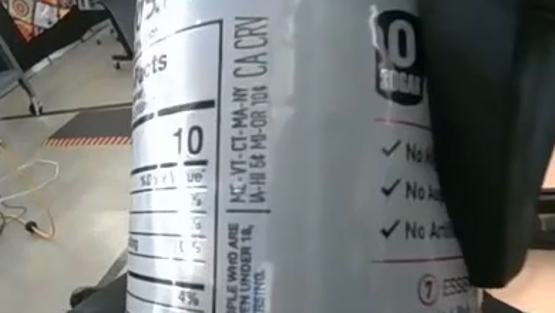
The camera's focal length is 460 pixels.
Q: Which would the camera see as farther away: pixel (152, 33) or pixel (76, 258)?
A: pixel (76, 258)
Q: So which is further, pixel (64, 110) or pixel (29, 2)?
A: pixel (29, 2)
Q: Checking: how far is pixel (47, 272) from my camera right now? Report lengths in feet. Number only.
A: 6.9
